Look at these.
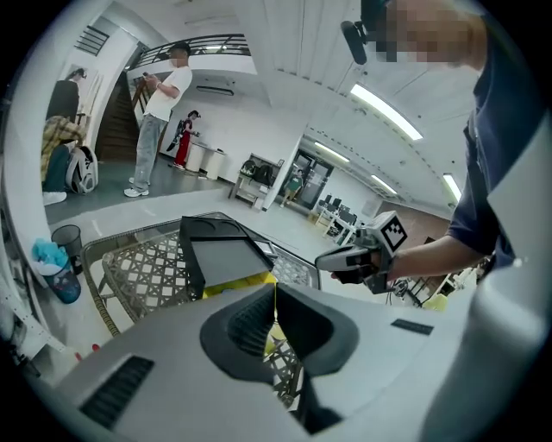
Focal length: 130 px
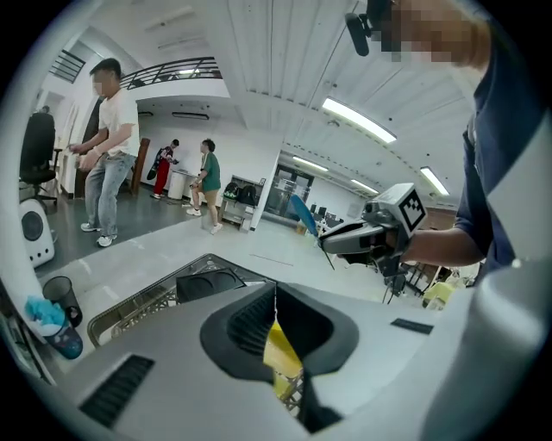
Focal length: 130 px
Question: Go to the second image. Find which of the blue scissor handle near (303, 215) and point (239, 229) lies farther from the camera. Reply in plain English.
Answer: Point (239, 229) is farther.

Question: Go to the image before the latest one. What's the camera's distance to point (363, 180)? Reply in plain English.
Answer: Approximately 4.42 m.

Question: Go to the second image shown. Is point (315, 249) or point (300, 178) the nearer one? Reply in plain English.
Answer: Closer: point (315, 249)

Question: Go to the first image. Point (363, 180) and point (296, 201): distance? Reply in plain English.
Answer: Around 2.80 m.

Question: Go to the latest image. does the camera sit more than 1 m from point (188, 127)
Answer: yes

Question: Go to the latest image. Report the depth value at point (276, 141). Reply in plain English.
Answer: 3.24 m.

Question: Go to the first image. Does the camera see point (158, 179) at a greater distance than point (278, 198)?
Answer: no

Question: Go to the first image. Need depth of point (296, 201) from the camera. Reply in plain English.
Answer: 5.27 m.

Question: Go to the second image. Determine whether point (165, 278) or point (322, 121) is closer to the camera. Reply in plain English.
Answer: Point (165, 278) is closer to the camera.

